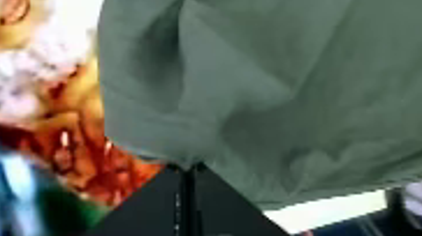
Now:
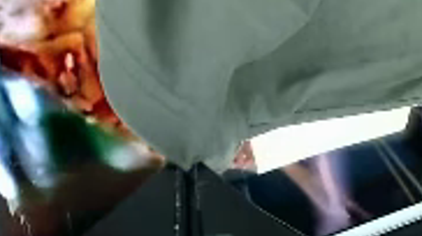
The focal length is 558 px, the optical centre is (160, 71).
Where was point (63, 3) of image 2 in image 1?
[60, 84]
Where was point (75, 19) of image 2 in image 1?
[71, 100]
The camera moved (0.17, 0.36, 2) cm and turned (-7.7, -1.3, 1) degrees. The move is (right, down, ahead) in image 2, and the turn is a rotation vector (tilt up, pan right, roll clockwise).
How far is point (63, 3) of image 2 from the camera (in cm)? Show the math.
Match in image 1: (60, 84)
Lens distortion: small
Without the rotation = (60, 84) rotated by (7.7, 1.3, -1) degrees = (72, 10)
Parallax in x = 72 - 63 = 9 px, too small to triangulate
Depth by eye ~ 34.4 cm
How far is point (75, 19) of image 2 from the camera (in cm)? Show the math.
Match in image 1: (71, 100)
Lens distortion: small
Without the rotation = (71, 100) rotated by (7.7, 1.3, -1) degrees = (84, 26)
Parallax in x = 84 - 75 = 9 px, too small to triangulate
Depth by eye ~ 34.6 cm
